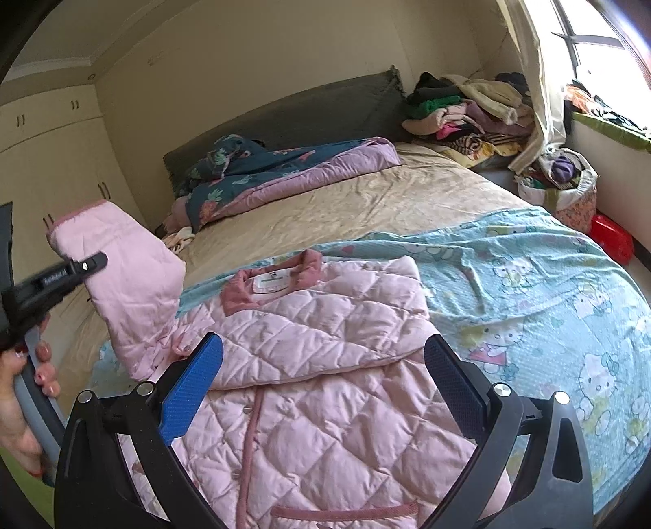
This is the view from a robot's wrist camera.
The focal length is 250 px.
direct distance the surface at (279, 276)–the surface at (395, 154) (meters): 0.950
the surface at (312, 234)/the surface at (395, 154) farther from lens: surface at (395, 154)
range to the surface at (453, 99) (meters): 1.191
